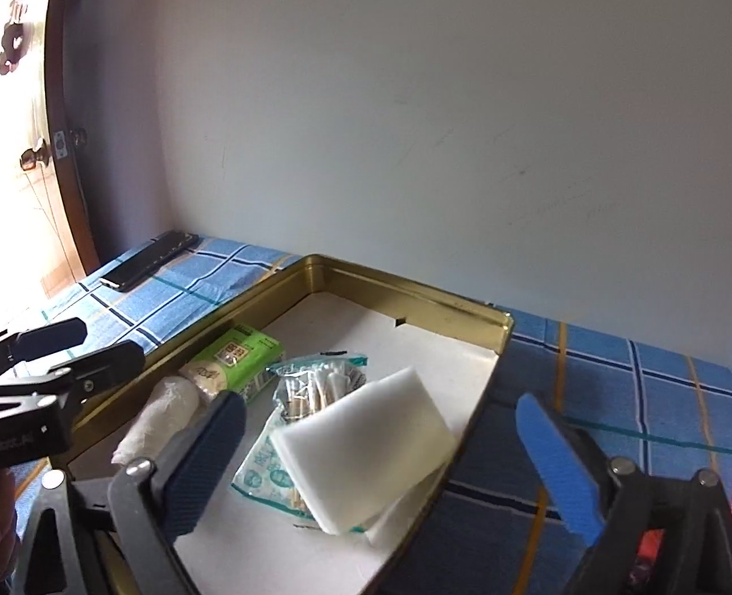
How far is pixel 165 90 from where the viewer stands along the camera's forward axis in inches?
15.65

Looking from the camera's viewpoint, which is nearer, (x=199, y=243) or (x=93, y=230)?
(x=199, y=243)

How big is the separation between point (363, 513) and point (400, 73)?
1.072 feet

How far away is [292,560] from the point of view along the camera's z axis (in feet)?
0.454

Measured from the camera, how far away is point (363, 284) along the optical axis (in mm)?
311

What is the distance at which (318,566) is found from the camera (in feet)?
0.446

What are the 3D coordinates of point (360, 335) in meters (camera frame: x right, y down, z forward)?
(-0.005, 0.032, 0.290)

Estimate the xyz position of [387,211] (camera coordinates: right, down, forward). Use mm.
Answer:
(21, -87, 344)

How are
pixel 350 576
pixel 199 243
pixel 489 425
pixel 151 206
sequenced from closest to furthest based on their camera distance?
1. pixel 350 576
2. pixel 489 425
3. pixel 199 243
4. pixel 151 206

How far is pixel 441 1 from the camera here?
0.696 ft

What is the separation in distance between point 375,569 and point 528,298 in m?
0.274

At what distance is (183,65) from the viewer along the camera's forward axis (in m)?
0.361

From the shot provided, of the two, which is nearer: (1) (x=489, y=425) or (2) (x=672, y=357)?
(1) (x=489, y=425)

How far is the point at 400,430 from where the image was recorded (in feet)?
0.535

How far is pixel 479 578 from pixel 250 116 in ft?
1.542

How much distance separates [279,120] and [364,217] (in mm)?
149

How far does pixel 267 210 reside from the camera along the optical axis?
0.418m

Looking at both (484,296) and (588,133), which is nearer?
(588,133)

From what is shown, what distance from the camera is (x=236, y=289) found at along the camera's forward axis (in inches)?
14.32

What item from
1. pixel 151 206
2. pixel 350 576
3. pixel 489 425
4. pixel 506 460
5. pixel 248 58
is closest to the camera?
pixel 350 576

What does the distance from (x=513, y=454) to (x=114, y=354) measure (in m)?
0.232

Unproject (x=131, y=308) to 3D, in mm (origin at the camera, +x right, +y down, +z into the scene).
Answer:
(-275, 12, 341)

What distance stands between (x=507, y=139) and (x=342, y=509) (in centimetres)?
28.8
